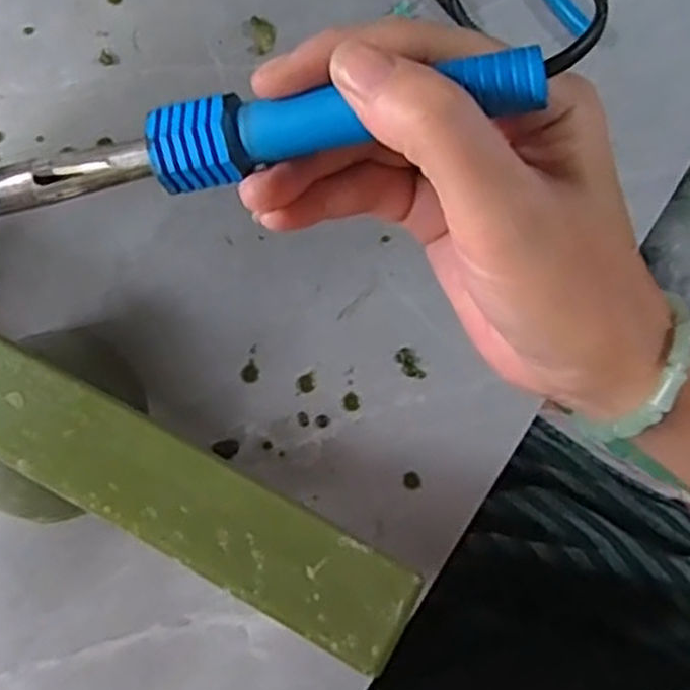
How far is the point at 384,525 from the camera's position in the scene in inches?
13.88

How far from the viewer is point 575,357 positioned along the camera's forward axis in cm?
22.7

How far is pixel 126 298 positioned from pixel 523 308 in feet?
0.68

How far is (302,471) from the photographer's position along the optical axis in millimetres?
355

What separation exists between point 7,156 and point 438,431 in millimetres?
241

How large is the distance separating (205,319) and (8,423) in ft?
0.40

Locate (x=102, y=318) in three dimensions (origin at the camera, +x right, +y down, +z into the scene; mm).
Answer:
(-109, -13, 362)

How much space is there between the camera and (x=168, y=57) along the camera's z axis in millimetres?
396

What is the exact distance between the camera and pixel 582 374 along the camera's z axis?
0.763 feet

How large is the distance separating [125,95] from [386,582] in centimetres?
26.4

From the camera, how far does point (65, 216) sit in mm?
370

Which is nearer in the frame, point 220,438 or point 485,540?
point 220,438

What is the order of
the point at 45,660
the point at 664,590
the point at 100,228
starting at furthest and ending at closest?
1. the point at 664,590
2. the point at 100,228
3. the point at 45,660

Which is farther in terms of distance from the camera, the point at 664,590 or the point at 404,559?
the point at 664,590

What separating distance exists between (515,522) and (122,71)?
0.34m

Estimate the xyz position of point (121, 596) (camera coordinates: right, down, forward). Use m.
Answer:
(-0.091, 0.101, 0.338)

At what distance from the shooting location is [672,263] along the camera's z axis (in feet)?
3.07

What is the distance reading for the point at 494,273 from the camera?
0.21 meters

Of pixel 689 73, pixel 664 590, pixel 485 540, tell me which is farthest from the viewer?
pixel 485 540

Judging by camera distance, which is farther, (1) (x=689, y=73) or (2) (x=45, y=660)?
(1) (x=689, y=73)

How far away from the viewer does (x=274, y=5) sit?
1.335 ft

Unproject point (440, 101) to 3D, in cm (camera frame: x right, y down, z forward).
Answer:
(2.3, -5.9, 19.0)

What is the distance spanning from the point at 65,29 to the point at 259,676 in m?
0.32
